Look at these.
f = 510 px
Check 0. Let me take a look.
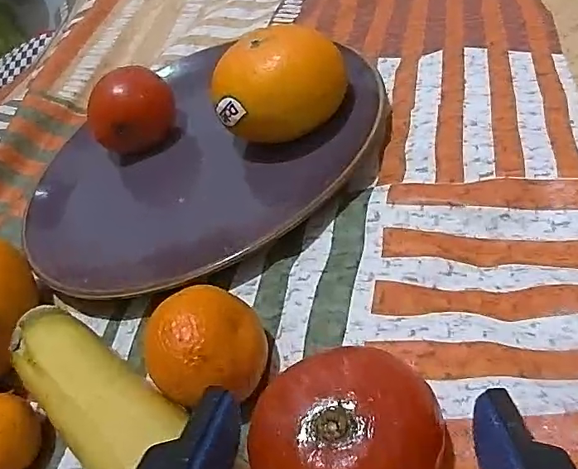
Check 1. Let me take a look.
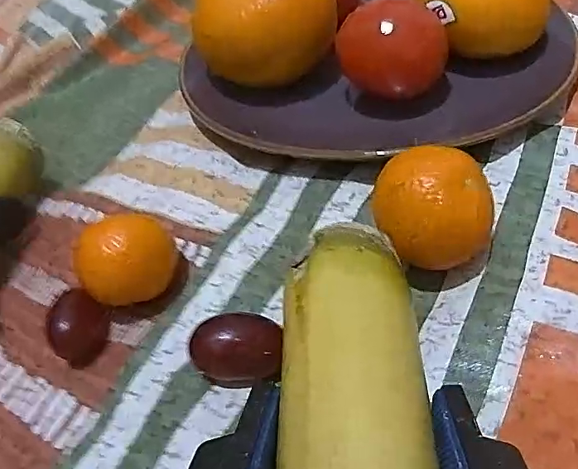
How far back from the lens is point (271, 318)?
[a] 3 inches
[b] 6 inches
b
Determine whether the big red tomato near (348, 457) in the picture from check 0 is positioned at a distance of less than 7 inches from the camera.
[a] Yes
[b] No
a
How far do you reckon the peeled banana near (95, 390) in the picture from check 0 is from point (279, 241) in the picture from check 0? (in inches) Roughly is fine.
4 inches.
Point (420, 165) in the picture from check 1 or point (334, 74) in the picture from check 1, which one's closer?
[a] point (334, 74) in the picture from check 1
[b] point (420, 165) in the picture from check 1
b
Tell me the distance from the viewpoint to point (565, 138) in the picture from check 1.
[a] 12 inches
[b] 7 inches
b
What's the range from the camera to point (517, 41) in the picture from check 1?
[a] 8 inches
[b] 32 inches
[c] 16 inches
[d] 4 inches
a
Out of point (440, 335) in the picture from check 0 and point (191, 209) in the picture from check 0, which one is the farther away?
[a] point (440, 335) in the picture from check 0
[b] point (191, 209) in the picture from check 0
b
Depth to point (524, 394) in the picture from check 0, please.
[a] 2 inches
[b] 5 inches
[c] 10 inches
b
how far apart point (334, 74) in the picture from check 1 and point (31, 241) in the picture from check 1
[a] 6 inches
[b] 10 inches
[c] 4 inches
a
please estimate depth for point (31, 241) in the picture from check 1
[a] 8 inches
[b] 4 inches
a
